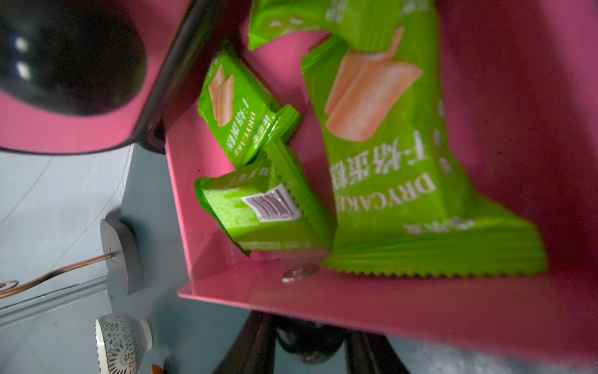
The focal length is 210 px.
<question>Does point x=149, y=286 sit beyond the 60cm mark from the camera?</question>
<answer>no</answer>
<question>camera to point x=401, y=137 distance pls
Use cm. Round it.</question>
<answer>6</answer>
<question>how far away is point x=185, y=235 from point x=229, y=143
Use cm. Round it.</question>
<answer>6</answer>
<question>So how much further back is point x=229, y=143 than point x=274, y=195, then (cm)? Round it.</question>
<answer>3</answer>
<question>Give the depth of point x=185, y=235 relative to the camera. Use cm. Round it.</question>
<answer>13</answer>
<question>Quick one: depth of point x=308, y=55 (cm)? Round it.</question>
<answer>8</answer>
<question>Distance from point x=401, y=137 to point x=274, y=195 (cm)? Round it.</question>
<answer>5</answer>
